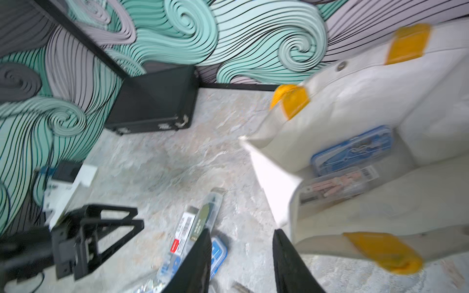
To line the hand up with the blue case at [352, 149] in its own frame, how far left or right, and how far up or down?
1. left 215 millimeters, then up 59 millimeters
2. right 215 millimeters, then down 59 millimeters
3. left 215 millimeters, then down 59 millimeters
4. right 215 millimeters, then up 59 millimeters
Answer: 2. right 215 millimeters, then down 59 millimeters
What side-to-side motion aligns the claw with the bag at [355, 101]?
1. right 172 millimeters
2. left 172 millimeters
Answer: 1. right 172 millimeters
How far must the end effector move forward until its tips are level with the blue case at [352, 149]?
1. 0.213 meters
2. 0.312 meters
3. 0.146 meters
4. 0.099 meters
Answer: 1. 0.213 meters
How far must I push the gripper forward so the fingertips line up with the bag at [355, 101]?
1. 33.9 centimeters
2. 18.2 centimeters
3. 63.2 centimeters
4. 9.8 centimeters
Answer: 2. 18.2 centimeters
